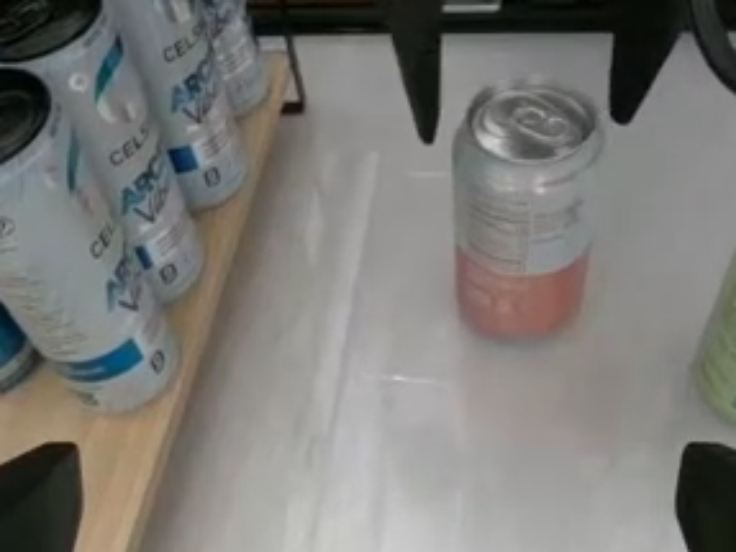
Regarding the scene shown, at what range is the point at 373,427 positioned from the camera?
0.408 m

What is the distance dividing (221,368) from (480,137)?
0.184 meters

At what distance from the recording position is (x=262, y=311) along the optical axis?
1.505 ft

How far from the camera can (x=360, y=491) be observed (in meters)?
0.386

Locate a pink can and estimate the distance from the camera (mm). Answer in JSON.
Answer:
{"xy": [526, 211], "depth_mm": 356}

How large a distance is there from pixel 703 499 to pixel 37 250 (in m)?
0.242

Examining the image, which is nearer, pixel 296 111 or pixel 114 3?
pixel 114 3

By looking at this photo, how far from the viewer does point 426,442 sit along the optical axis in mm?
399

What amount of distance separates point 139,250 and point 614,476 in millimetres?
238

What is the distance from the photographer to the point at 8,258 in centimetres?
28.2

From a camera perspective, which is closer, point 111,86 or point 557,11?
point 111,86

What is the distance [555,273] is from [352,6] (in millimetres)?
313

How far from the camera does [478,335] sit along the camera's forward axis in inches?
17.15

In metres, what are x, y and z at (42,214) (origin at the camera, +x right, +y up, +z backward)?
(-0.111, 0.021, -0.275)

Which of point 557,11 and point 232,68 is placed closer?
point 232,68

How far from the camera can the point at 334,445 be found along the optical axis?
1.323ft

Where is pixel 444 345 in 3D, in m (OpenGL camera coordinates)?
(0.038, -0.036, -0.434)

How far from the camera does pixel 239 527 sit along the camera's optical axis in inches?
14.95
